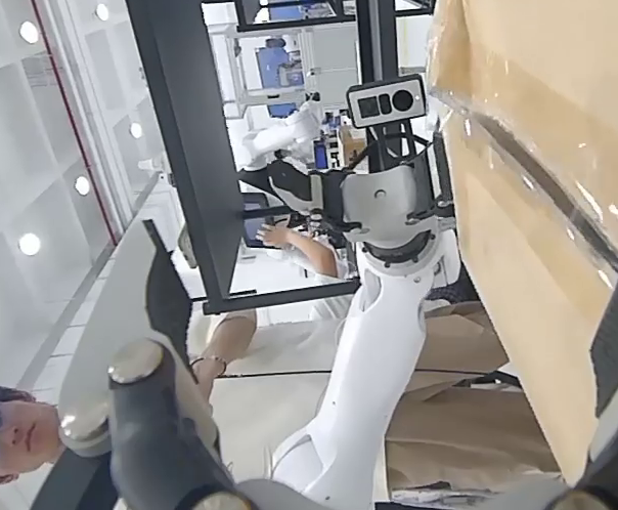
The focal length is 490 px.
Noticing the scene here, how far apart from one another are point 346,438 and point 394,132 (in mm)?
332

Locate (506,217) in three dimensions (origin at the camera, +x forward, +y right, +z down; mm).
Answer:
(212, 86, -12)

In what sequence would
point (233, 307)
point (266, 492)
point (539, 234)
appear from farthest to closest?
point (233, 307) → point (539, 234) → point (266, 492)

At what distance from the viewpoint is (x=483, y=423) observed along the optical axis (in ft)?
3.254

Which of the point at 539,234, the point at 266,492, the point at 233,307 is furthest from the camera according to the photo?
the point at 233,307

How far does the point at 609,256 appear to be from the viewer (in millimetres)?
128

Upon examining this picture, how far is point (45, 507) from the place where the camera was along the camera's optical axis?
0.083 metres

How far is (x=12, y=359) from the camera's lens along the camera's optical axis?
186.96 inches

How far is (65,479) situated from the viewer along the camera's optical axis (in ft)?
0.282

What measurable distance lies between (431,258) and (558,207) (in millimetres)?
309

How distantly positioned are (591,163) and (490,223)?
0.364 feet

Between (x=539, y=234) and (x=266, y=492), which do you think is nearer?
(x=266, y=492)

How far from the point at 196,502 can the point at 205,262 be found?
786 mm

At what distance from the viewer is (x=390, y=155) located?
1.271 ft

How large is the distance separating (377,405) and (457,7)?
0.424 metres

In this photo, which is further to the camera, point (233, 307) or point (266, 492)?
point (233, 307)

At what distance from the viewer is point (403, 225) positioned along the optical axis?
372 millimetres

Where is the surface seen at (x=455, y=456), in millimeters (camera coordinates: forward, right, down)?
(1003, 284, 403)

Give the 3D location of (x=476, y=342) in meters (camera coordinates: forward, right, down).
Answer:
(0.959, 0.317, 0.185)

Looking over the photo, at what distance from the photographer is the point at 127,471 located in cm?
7.6

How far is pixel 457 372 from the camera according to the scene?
3.174ft
